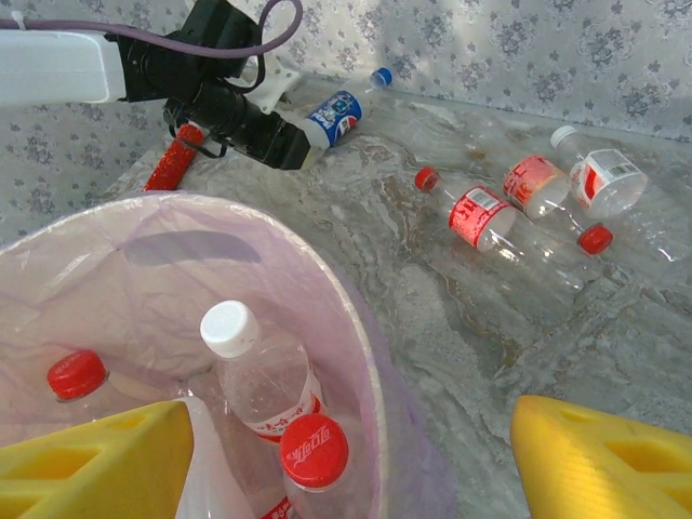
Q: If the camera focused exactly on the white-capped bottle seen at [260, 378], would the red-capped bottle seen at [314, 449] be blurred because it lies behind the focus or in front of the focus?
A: in front of the focus
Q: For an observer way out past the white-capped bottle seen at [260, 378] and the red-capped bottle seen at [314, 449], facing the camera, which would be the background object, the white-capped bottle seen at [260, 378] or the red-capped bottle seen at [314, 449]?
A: the red-capped bottle
